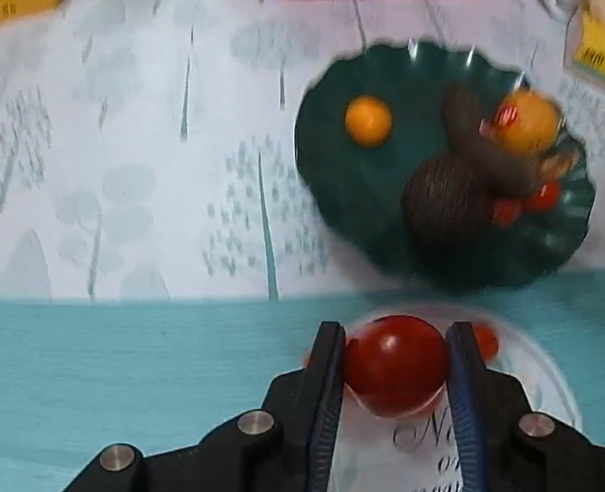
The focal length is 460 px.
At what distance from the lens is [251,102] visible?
373 millimetres

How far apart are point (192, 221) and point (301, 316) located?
4.04 inches

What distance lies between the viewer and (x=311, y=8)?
43.6cm

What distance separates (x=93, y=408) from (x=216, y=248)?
138mm

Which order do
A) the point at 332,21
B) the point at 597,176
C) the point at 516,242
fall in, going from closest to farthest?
the point at 516,242
the point at 597,176
the point at 332,21

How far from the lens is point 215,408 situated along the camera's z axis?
10.50 inches

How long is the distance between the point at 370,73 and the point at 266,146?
11.0 cm

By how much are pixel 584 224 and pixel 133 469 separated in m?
0.338

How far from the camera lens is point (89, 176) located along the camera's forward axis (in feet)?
1.102

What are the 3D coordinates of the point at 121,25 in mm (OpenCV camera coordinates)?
(-199, -222, 417)

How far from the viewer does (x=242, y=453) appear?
77 mm

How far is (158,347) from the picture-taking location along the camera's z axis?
283 mm

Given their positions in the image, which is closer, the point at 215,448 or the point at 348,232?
the point at 215,448

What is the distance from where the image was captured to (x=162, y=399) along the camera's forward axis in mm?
268

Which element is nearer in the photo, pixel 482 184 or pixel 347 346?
pixel 347 346

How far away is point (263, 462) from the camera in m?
0.077

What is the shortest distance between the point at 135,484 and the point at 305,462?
3.2cm

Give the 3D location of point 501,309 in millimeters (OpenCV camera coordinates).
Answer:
(137, 46, 299)

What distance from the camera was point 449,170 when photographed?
0.278 m

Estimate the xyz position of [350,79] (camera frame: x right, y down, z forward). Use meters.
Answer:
(0.037, -0.137, 0.363)

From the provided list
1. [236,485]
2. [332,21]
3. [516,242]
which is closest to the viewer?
[236,485]

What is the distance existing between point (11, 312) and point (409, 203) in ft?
0.953

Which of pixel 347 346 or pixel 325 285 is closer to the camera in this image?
pixel 347 346
